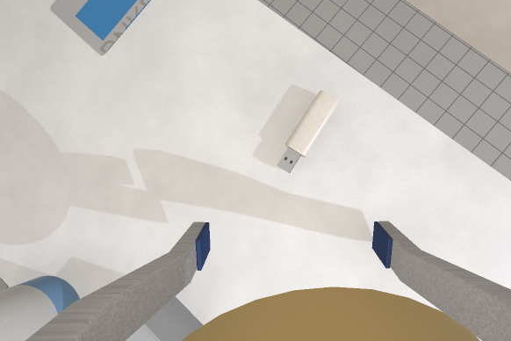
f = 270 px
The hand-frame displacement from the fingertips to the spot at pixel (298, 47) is 6 mm to the right, 99 mm up and 42 mm forward.
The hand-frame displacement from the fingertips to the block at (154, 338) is 65 mm to the left, 40 mm down and 21 mm back.
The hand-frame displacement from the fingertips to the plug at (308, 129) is 10 mm to the right, 53 mm up and 16 mm forward.
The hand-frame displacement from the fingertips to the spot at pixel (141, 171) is 90 mm to the left, 26 mm up and 34 mm forward.
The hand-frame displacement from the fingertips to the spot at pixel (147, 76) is 88 mm to the left, 83 mm up and 51 mm forward.
